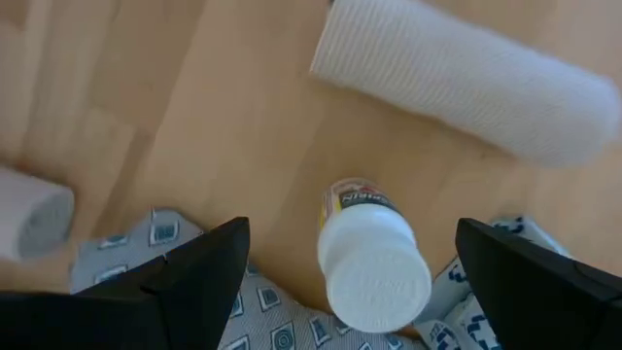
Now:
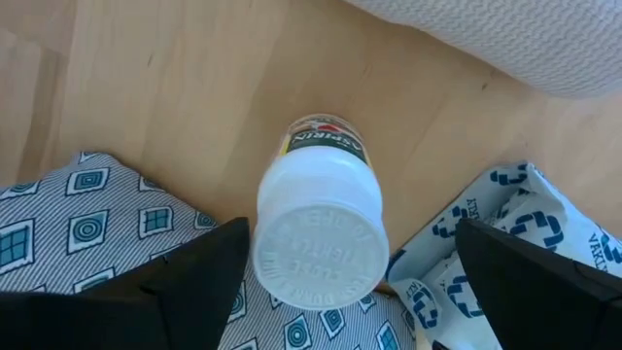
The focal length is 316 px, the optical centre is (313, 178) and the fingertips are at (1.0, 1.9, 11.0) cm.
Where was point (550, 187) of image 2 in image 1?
[543, 234]
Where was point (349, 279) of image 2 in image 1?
[400, 306]
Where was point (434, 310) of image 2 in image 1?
[458, 347]
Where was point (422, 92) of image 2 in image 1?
[434, 162]
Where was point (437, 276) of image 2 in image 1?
[457, 317]
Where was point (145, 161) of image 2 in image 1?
[206, 218]
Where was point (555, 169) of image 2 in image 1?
[546, 219]
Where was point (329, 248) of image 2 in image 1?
[388, 280]
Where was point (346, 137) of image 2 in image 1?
[382, 196]
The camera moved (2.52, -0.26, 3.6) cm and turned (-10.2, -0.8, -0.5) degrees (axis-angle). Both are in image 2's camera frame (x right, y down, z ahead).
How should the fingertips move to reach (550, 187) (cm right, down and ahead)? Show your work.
Match in image 1: (543, 234)
Lens distortion: small
Corrected for the turn = (543, 234) rotated by (10.2, 0.8, 0.5) degrees = (546, 179)
Disparity in y = 179 - 187 = -8 px, too small to triangulate
Estimated depth ≈ 15.7 cm
Right of the camera = (x - centre x) × depth / focal length = (550 - 313) × 15.7 / 316 = 11.8 cm
Down from the camera = (y - centre y) × depth / focal length = (187 - 178) × 15.7 / 316 = 0.4 cm
Offset = (right, down, depth) - fingertips = (11.8, 0.4, 15.7) - (1.0, 1.9, 11.0) = (10.8, -1.5, 4.7) cm
Would the fingertips close on that exact spot? no
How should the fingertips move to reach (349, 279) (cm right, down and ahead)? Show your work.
Match in image 1: (400, 306)
Lens distortion: small
Corrected for the turn = (400, 306) rotated by (10.2, 0.8, 0.5) degrees = (399, 245)
Disparity in x = 399 - 349 = 50 px
Pixels from centre = 399 - 313 = 86 px
Depth = (focal length × move right - pixels from centre × move ahead) / disparity = (316 × 2.52 - 86 × 3.6) / 50 = (796.32 - 309.6) / 50 = 486.72 / 50 = 9.7 cm
Right of the camera = (x - centre x) × depth / focal length = (349 - 313) × 9.7 / 316 = 1.1 cm
Down from the camera = (y - centre y) × depth / focal length = (279 - 178) × 9.7 / 316 = 3.1 cm
Offset = (right, down, depth) - fingertips = (1.1, 3.1, 9.7) - (1.0, 1.9, 11.0) = (0.1, 1.2, -1.3) cm
Would the fingertips close on that exact spot? yes
